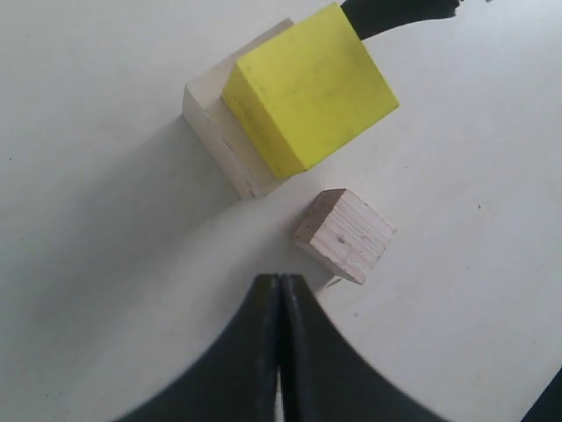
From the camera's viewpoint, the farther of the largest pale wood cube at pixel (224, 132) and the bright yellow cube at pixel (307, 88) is the largest pale wood cube.
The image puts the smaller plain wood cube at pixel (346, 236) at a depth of 303 mm.
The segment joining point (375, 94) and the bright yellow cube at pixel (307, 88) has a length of 34 mm.
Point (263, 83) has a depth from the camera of 198 mm.
